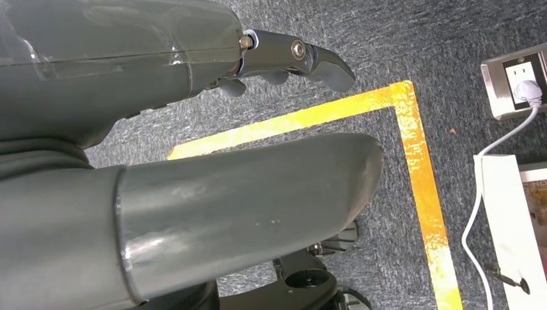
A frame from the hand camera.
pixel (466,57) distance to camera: 21.7 inches
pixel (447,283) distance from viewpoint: 22.7 inches
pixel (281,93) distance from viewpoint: 28.2 inches
